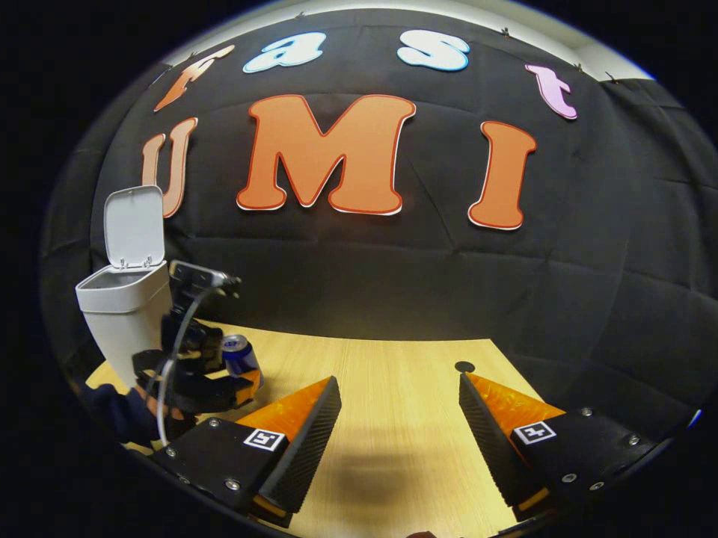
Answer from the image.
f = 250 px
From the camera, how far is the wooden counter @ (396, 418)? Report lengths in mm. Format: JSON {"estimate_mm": 375}
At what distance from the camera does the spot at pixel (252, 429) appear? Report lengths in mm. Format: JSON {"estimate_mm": 72}
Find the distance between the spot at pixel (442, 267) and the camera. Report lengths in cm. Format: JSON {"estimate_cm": 53.8}
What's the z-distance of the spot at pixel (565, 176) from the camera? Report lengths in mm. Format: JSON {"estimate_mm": 418}
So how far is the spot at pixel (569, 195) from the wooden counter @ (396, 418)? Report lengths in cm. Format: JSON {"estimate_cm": 77.0}
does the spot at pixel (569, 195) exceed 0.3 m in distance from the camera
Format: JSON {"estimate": true}
